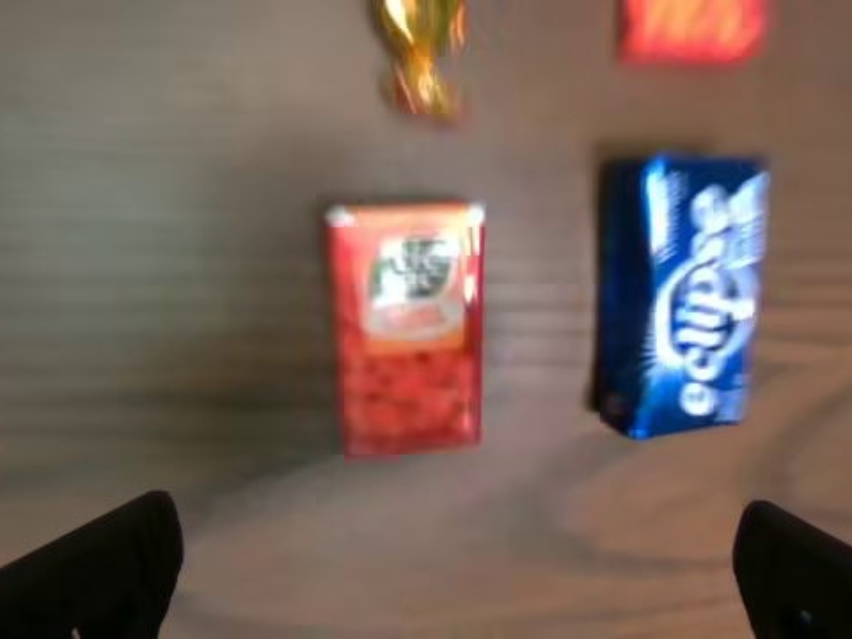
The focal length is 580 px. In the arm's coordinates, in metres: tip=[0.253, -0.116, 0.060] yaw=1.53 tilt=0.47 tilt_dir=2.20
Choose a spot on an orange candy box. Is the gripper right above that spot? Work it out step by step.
Orange candy box: pixel (407, 327)
Spot straight below the gripper: (374, 414)
Gap right in the image ≈ 0.009 m
Gap up in the image ≈ 0.023 m
Image right, in the arm's axes = (cos(yaw), sin(yaw)) = (cos(1.53), sin(1.53)) = (0.041, 0.999)
Image up, in the arm's axes = (-sin(yaw), cos(yaw)) = (-0.999, 0.041)
Move = gap right × image right + gap up × image up = 0.009 × (0.041, 0.999) + 0.023 × (-0.999, 0.041) = (-0.023, 0.010) m
Goal = tip + move = (0.253, -0.116) + (-0.023, 0.010) = (0.230, -0.106) m
Length of the move = √((-0.023)² + 0.010²) = 0.025 m
Lined up (within 0.02 m)? 0.025 ≥ 0.02, so no
